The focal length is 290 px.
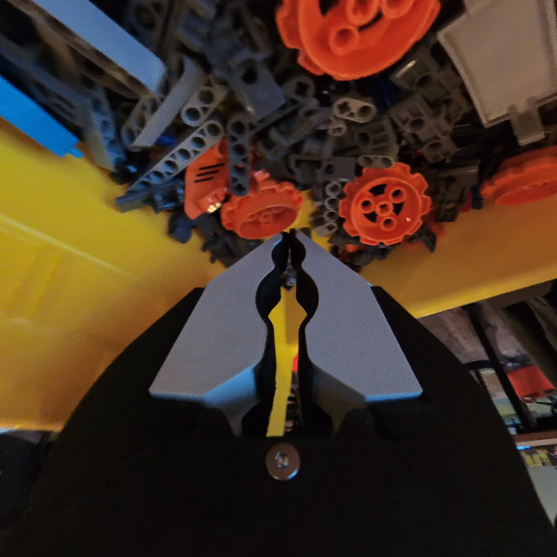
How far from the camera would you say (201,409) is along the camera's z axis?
66mm

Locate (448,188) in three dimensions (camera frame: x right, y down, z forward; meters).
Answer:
(0.082, -0.043, 0.130)

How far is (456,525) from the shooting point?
0.145 ft

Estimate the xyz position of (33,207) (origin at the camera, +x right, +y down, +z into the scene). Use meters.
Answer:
(-0.079, -0.024, 0.096)

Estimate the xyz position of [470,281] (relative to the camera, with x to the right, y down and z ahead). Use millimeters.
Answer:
(99, 1, 143)

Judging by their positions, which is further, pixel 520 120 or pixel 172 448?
pixel 520 120

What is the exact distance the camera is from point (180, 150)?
10.7cm

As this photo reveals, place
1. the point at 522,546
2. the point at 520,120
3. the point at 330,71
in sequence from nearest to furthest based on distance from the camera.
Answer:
the point at 522,546
the point at 330,71
the point at 520,120

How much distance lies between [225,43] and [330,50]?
2.8 cm

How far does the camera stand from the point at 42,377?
0.295ft

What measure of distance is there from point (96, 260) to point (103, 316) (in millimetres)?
20

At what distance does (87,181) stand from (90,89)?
3.6 cm

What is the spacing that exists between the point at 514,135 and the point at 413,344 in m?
0.107

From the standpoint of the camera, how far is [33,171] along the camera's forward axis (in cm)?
9.8

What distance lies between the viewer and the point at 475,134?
0.372 ft

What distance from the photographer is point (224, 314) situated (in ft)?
0.287

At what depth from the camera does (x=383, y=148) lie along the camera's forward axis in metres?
0.109

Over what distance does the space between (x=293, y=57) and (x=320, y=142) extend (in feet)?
0.096

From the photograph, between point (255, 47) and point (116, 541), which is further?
point (255, 47)

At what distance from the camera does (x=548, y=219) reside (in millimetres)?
132

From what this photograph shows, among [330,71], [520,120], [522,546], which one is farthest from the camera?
[520,120]

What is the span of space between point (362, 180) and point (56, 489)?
12.8 cm
